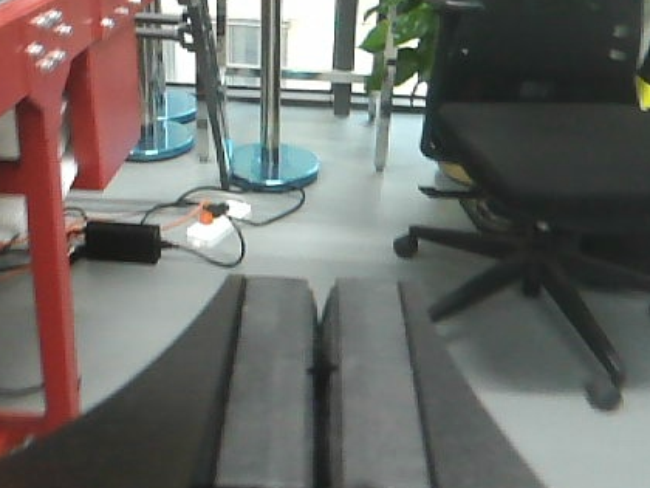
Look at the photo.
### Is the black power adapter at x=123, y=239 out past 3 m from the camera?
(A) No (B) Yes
(A) No

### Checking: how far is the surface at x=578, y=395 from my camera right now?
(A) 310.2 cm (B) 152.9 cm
(B) 152.9 cm

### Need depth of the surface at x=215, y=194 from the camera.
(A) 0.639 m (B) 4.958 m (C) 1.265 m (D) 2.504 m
(D) 2.504 m

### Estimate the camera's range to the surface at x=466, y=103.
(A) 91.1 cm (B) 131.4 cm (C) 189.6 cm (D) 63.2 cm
(C) 189.6 cm

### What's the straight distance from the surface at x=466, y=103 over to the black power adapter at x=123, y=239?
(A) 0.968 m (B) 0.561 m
(A) 0.968 m

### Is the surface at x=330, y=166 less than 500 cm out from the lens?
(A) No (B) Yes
(B) Yes

